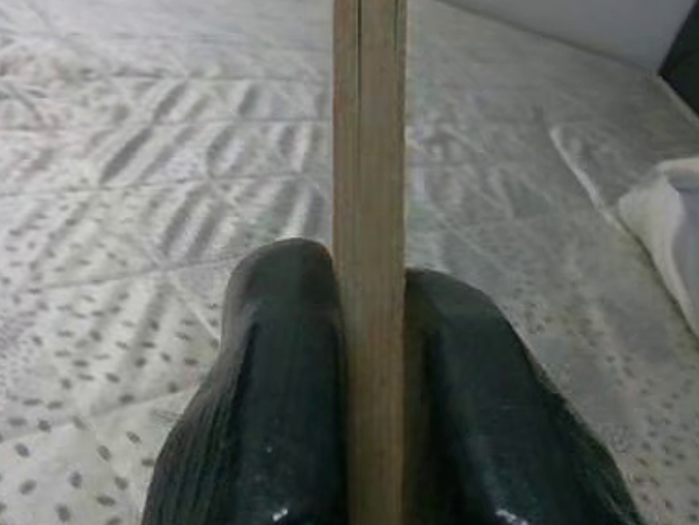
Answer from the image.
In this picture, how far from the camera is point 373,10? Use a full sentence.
The depth of point 373,10 is 3.4 inches.
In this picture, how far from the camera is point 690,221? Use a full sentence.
The depth of point 690,221 is 28.1 inches.
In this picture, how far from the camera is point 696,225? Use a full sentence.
The depth of point 696,225 is 27.7 inches.
